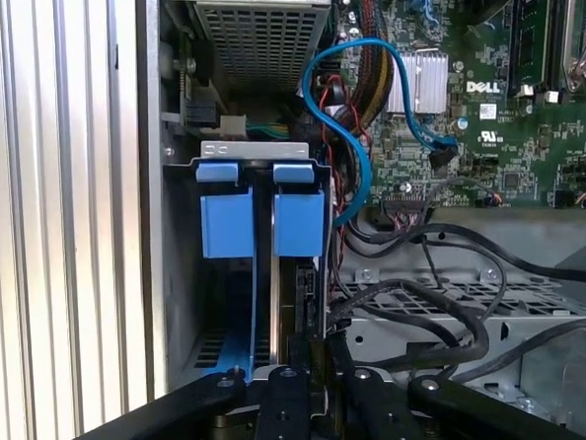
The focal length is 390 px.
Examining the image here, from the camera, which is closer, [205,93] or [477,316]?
[205,93]

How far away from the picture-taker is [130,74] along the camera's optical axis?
0.992 ft

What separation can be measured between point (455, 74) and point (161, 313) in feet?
0.899

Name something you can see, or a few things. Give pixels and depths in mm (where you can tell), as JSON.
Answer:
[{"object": "disk", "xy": [299, 223], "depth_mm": 164}, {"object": "black wire", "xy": [442, 328]}]

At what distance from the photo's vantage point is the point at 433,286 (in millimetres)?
304

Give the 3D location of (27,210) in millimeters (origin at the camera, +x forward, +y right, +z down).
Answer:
(298, -208, -7)

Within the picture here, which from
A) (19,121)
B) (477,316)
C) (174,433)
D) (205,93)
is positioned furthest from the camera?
(19,121)

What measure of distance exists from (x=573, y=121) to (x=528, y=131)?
0.124 feet

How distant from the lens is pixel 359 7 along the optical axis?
226mm

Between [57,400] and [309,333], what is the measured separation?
260 mm

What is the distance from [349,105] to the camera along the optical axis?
0.789 feet

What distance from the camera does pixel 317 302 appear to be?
0.569 ft

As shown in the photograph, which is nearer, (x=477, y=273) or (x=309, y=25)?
(x=309, y=25)

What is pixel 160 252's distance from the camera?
0.149 m

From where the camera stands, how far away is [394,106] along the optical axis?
0.295 metres

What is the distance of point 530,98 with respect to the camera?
0.300 m

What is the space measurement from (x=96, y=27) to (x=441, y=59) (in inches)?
10.32

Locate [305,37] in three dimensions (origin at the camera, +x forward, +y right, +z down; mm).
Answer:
(178, 6, -82)
